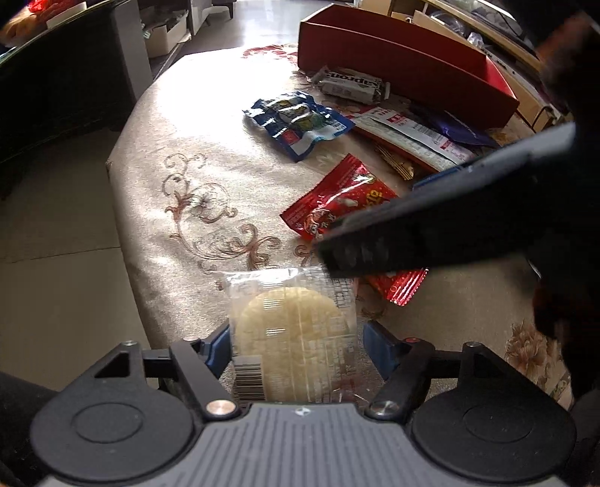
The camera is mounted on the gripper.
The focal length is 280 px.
Operator: Work out whether pixel (x=255, y=54) or pixel (x=175, y=129) is the more distant one.
Robot: My answer is pixel (x=255, y=54).
Operator: Is distance camera to pixel (x=275, y=199) smaller than 90mm? Yes or no?
Robot: no
Operator: pixel (x=249, y=247) further from lens than pixel (x=102, y=67)
Yes or no?
Robot: no
Operator: Pixel (x=128, y=233) vs pixel (x=458, y=107): is the first one farther from the camera? Yes or no?
Robot: no
Operator: What is the direct line distance between pixel (x=249, y=247) and pixel (x=458, y=107)? Give it in mm.
Robot: roughly 295mm
